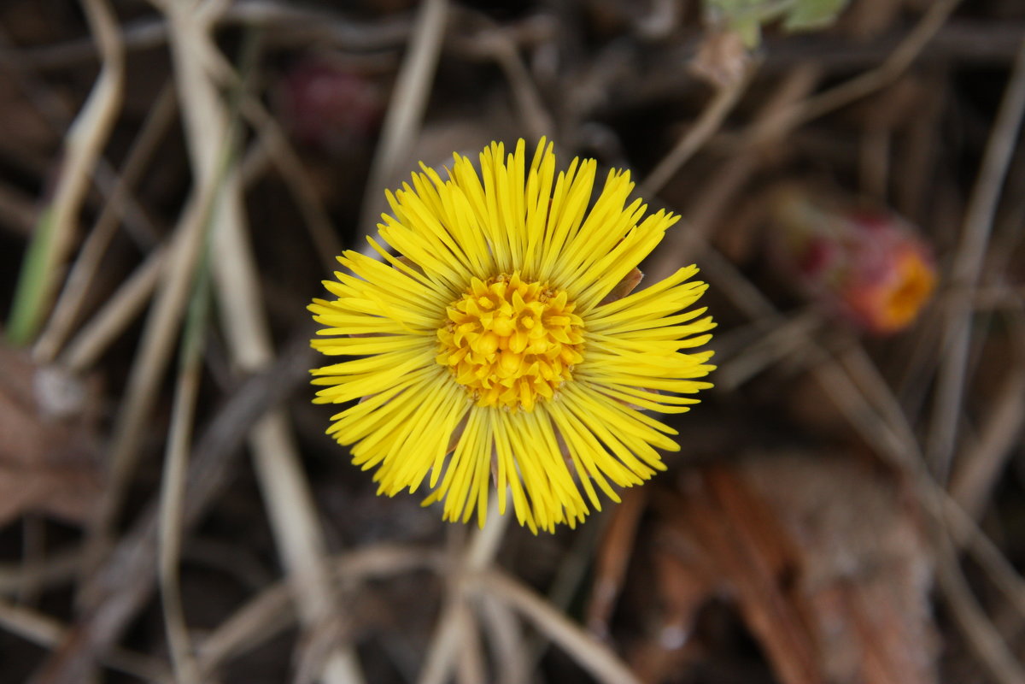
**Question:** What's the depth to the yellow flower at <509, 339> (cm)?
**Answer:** 8.1

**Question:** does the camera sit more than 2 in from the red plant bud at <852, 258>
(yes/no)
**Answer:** yes

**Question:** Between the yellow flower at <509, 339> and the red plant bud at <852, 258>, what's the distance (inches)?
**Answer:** 1.6

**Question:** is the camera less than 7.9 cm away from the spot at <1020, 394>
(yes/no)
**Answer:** no

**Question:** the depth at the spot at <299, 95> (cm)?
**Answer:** 11.3

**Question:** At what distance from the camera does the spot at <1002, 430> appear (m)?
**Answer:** 0.118

